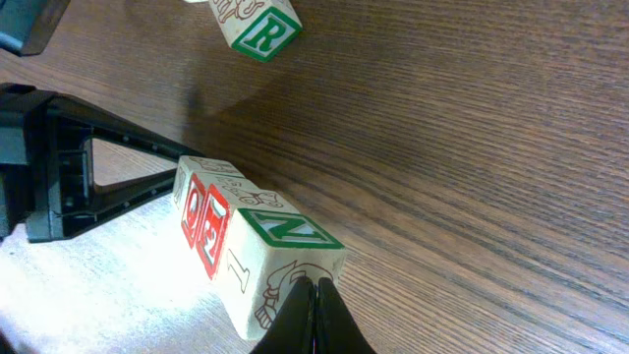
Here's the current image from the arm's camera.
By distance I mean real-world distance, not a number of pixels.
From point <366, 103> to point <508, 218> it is 8.0 cm.
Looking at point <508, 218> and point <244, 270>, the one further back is point <508, 218>.
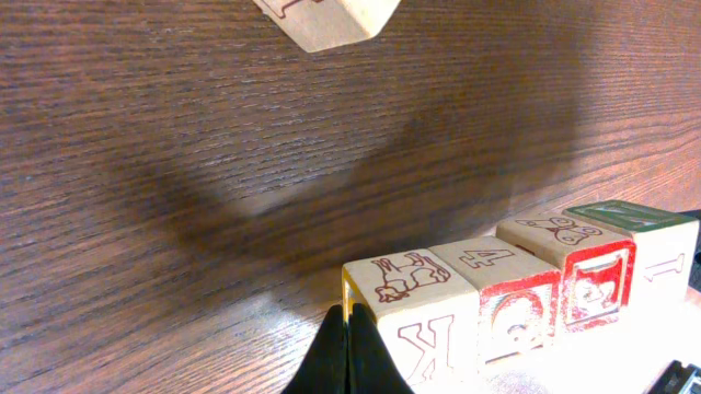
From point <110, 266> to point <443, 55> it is 11.5 cm.
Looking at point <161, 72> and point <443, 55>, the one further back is point <443, 55>.
